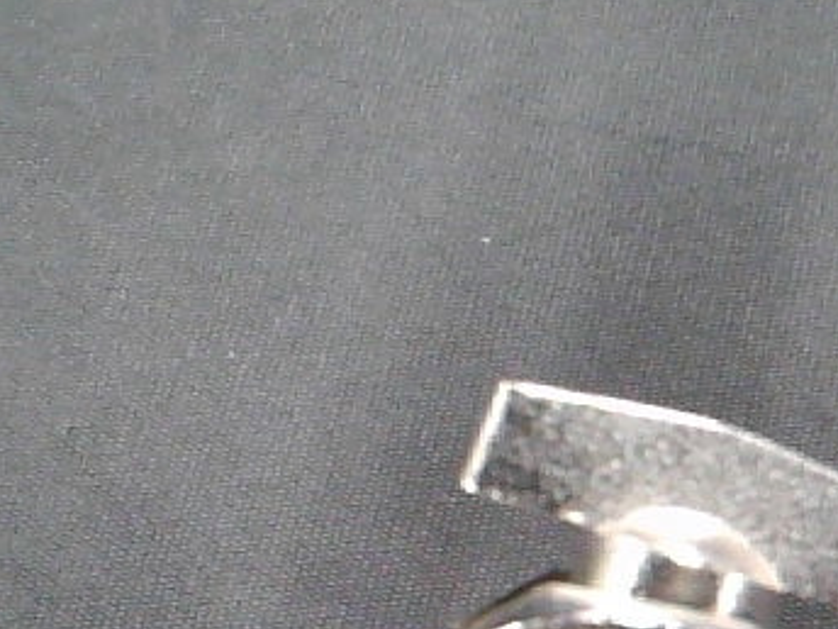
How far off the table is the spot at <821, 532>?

The spot at <821, 532> is 18.4 cm above the table.

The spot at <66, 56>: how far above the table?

Measured up from the table, the spot at <66, 56> is at 0.0 cm.

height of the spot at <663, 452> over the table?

The spot at <663, 452> is 18.7 cm above the table.

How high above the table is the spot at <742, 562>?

Measured up from the table, the spot at <742, 562> is at 19.0 cm.

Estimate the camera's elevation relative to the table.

The lens's height over the table is 31.0 cm.

